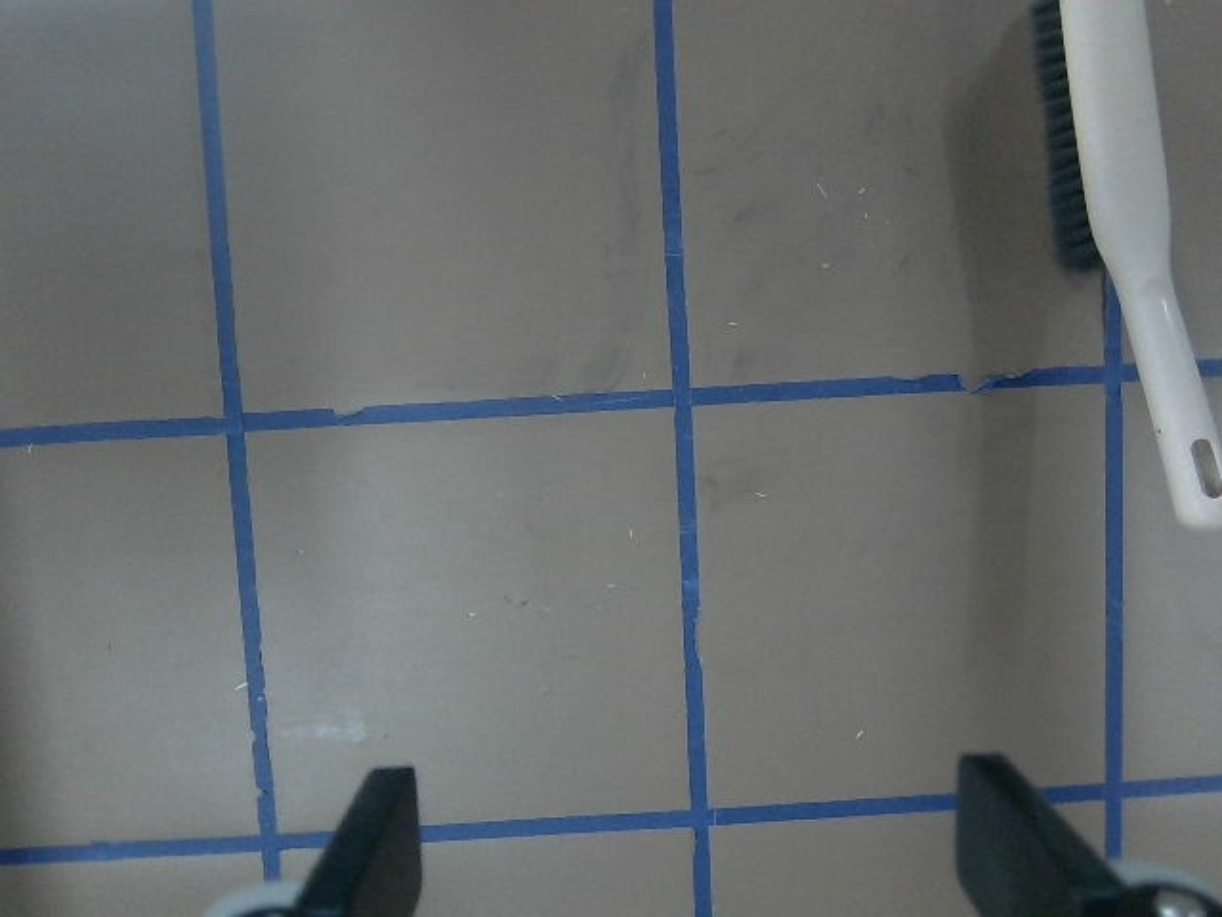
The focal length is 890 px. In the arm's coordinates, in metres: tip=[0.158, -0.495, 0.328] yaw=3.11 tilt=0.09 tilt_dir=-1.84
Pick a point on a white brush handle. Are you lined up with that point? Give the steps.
White brush handle: pixel (1110, 62)
Where the gripper would land: (630, 556)
Gap right in the picture ≈ 0.231 m
Gap up in the picture ≈ 0.238 m
Picture right, in the arm's axes = (cos(yaw), sin(yaw)) = (cos(3.11), sin(3.11)) = (-1.000, 0.032)
Picture up, in the arm's axes = (-sin(yaw), cos(yaw)) = (-0.032, -1.000)
Move = gap right × picture right + gap up × picture up = 0.231 × (-1.000, 0.032) + 0.238 × (-0.032, -1.000) = (-0.239, -0.231) m
New position = tip + move = (0.158, -0.495) + (-0.239, -0.231) = (-0.081, -0.726) m
Length of the move = √((-0.239)² + (-0.231)²) = 0.332 m
Lined up (within 0.02 m)? 0.332 ≥ 0.02, so no
